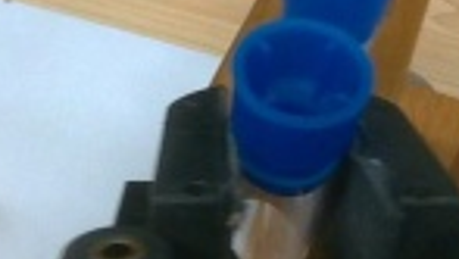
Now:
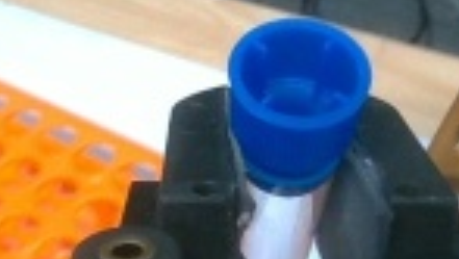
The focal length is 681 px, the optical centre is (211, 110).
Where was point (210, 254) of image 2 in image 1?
on the gripper
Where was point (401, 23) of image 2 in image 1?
out of view
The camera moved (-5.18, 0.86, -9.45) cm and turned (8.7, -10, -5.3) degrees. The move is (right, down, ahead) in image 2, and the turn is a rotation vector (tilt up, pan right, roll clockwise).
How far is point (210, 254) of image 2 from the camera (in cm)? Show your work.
In image 1: it moves with the camera, so can't triangulate
Depth ≈ 7.3 cm
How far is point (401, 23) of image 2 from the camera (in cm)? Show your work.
In image 1: out of view, so can't triangulate
Depth ≈ 149.8 cm
